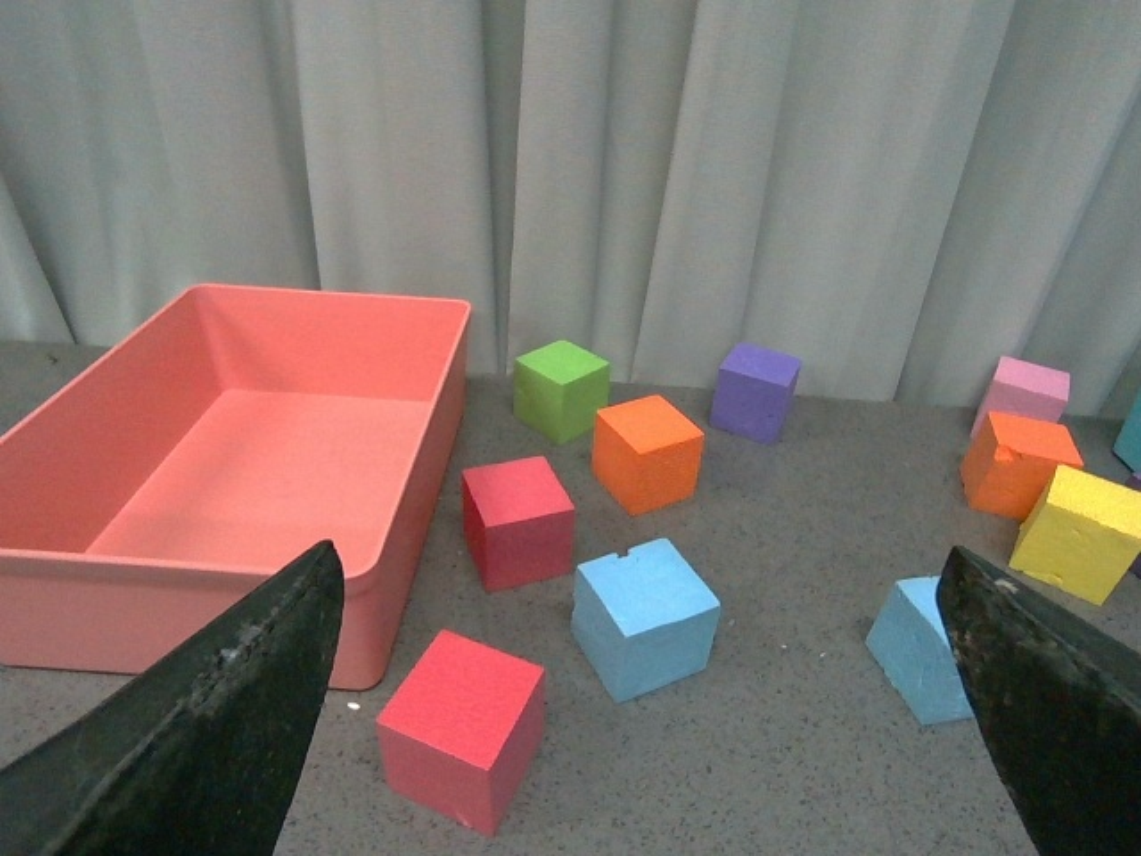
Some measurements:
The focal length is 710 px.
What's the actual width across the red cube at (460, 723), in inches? 3.0 inches.
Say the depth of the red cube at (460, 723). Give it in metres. 0.324 metres.
